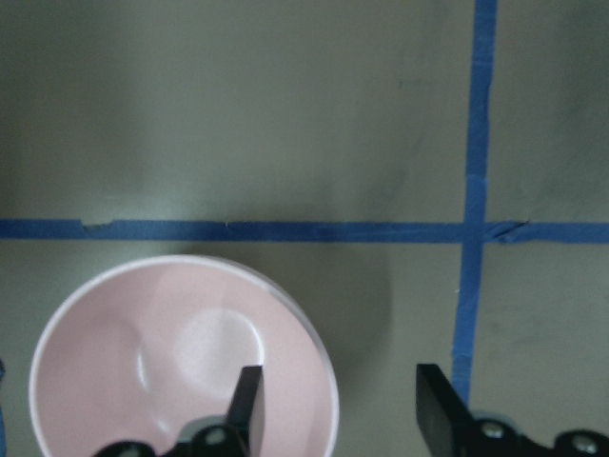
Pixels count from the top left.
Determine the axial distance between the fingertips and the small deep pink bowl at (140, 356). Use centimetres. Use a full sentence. The along-axis distance from the fingertips to the small deep pink bowl works out to 5.8 cm.
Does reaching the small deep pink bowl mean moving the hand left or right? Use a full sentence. The small deep pink bowl is positioned to the gripper's left.
